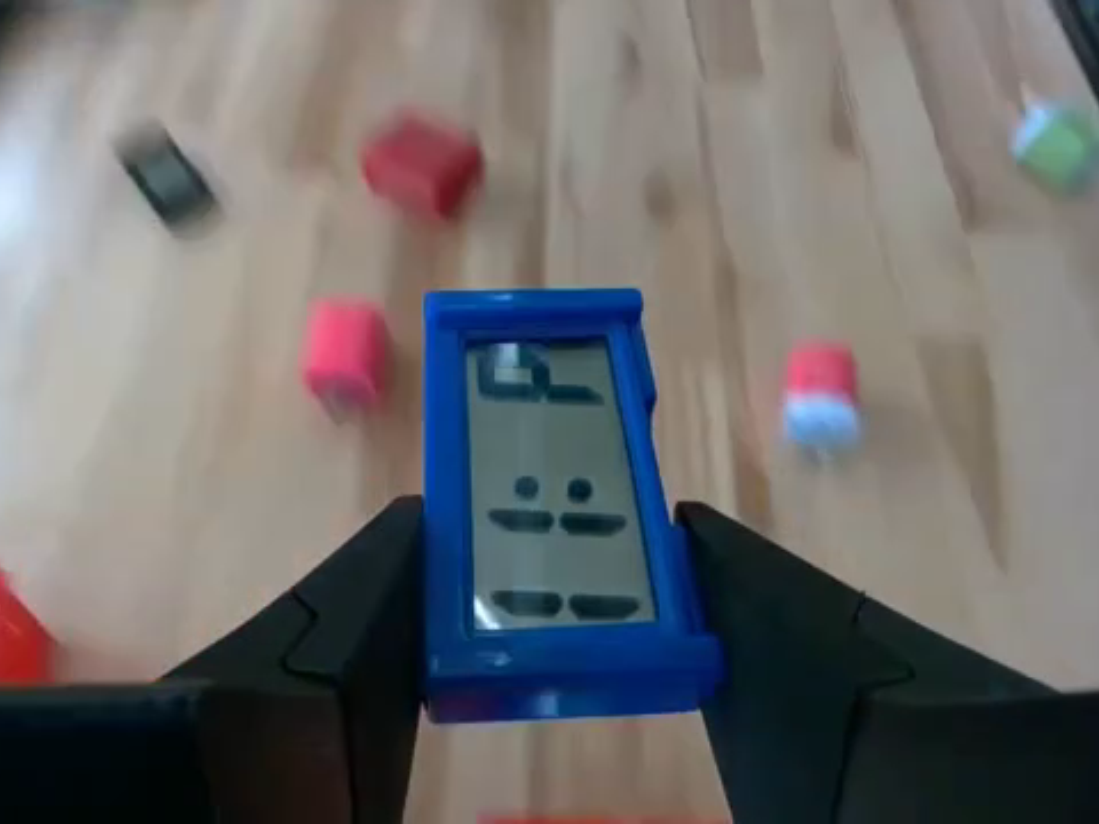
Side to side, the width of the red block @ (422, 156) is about 6 centimetres.
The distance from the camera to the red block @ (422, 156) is 42 centimetres.
